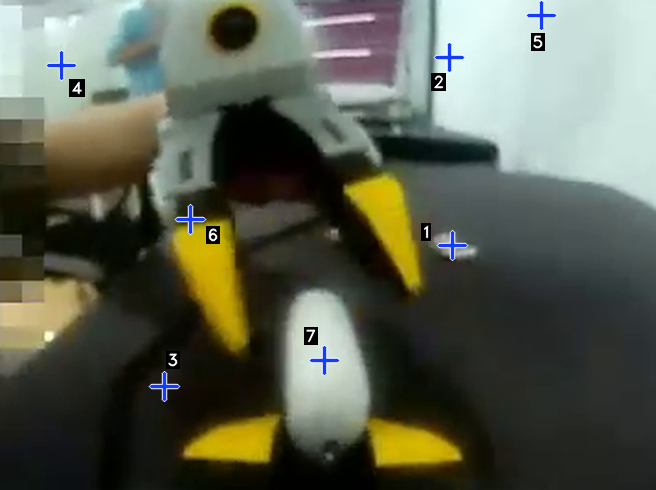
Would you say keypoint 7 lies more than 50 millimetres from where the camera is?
Yep
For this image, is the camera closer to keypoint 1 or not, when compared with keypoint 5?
Yep
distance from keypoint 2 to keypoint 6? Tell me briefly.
approx 2177 millimetres
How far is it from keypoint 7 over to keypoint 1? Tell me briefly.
Straight line: 205 millimetres.
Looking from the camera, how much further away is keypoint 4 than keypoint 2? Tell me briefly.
Depth difference is 567 millimetres.
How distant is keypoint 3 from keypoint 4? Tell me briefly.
Straight line: 3574 millimetres.
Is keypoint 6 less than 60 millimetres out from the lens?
Nope
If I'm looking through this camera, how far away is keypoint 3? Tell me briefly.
138 millimetres or so.
